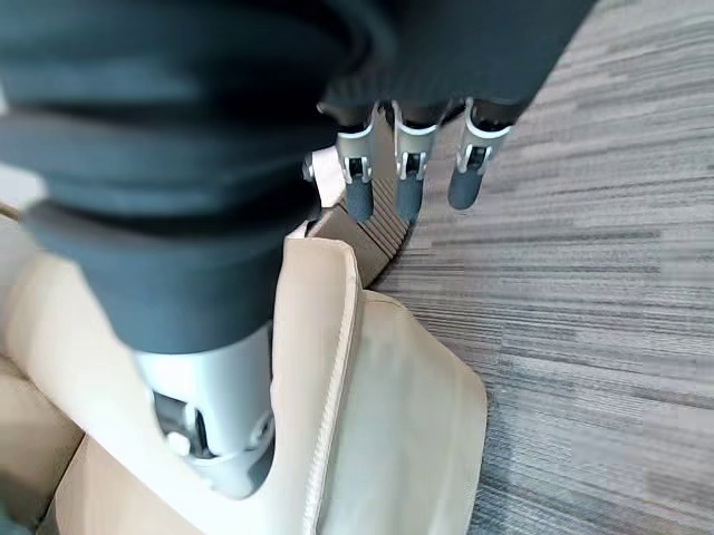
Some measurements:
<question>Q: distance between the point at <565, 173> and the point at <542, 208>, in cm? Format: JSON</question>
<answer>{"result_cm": 8.9}</answer>
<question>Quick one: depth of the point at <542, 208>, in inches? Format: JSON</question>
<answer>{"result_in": 27.4}</answer>
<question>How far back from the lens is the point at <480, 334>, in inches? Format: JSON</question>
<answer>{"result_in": 25.5}</answer>
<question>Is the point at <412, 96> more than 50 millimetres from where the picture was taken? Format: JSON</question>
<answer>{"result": true}</answer>
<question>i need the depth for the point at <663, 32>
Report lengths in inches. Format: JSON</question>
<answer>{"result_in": 28.7}</answer>
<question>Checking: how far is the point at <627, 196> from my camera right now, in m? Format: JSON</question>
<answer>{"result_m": 0.626}</answer>
